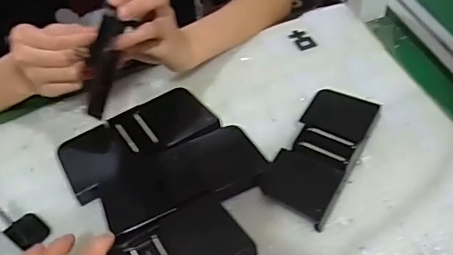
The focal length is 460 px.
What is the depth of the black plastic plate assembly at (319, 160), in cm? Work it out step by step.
Edges: (347, 94), (288, 208)
Physical span ≈ 13.2 cm
Apparent span = √((347 − 288)² + (208 − 94)²) = 128 px
Depth = focal length × physical span ÷ apparent span = 460 × 13.2 ÷ 128 = 47.4 cm
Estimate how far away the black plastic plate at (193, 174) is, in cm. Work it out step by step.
Edges: (102, 207), (260, 151)
Physical span ≈ 16.5 cm
Apparent span = √((260 − 102)² + (207 − 151)²) = 168 px
Depth = focal length × physical span ÷ apparent span = 460 × 16.5 ÷ 168 = 45.2 cm
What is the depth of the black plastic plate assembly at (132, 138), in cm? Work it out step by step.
Edges: (67, 180), (201, 102)
Physical span ≈ 16.4 cm
Apparent span = √((201 − 67)² + (180 − 102)²) = 155 px
Depth = focal length × physical span ÷ apparent span = 460 × 16.4 ÷ 155 = 48.7 cm
